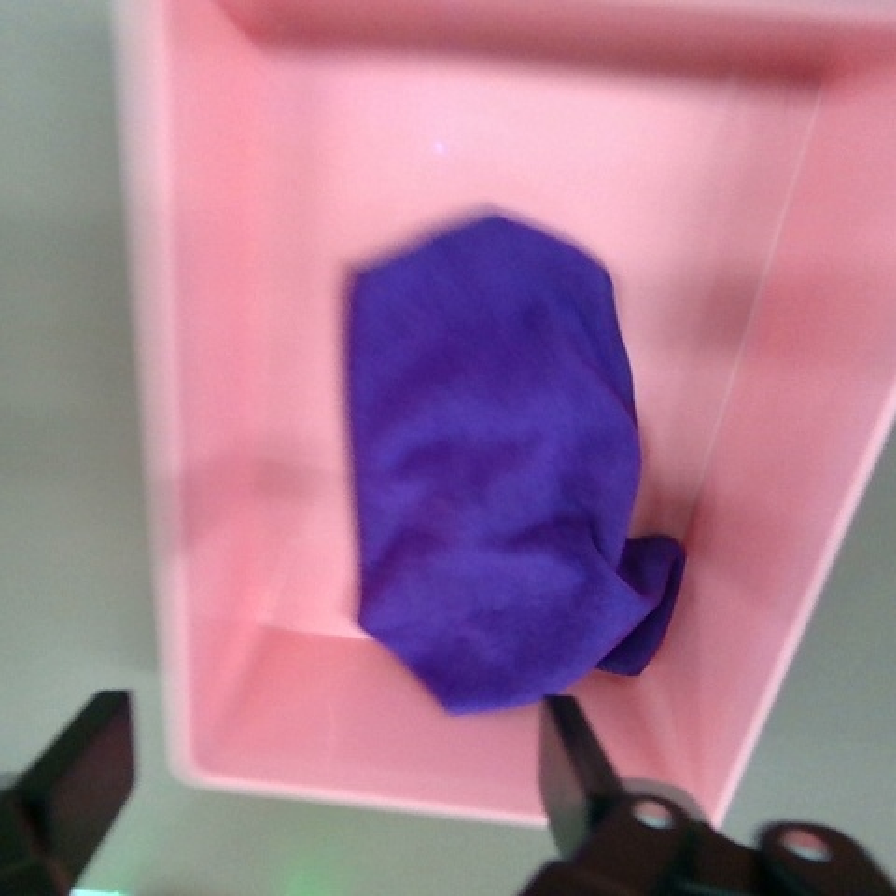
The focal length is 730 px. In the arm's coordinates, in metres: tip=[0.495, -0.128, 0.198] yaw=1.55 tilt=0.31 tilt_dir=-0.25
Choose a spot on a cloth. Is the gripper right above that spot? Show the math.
Cloth: at (506, 587)
Where the gripper would land: (393, 418)
Error right in the picture ≈ 0.055 m
Error up in the picture ≈ -0.082 m
Picture right, in the arm's axes = (cos(yaw), sin(yaw)) = (cos(1.55), sin(1.55)) = (0.021, 1.000)
Picture up, in the arm's axes = (-sin(yaw), cos(yaw)) = (-1.000, 0.021)
Move = error right * picture right + error up * picture up = 0.055 * (0.021, 1.000) + (-0.082) * (-1.000, 0.021) = (0.083, 0.053) m
Goal = tip + move = (0.495, -0.128) + (0.083, 0.053) = (0.578, -0.075) m
Distance to move = sqrt(0.083^2 + 0.053^2) = 0.098 m
Lined up (within 0.02 m)? 0.098 >= 0.02, so no
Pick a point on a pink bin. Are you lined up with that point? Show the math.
Pink bin: at (768, 167)
Where the gripper would land: (393, 418)
Error right in the picture ≈ 0.152 m
Error up in the picture ≈ 0.107 m
Picture right, in the arm's axes = (cos(yaw), sin(yaw)) = (cos(1.55), sin(1.55)) = (0.021, 1.000)
Picture up, in the arm's axes = (-sin(yaw), cos(yaw)) = (-1.000, 0.021)
Move = error right * picture right + error up * picture up = 0.152 * (0.021, 1.000) + 0.107 * (-1.000, 0.021) = (-0.104, 0.154) m
Goal = tip + move = (0.495, -0.128) + (-0.104, 0.154) = (0.391, 0.026) m
Distance to move = sqrt((-0.104)^2 + 0.154^2) = 0.186 m
Lined up (within 0.02 m)? 0.186 >= 0.02, so no
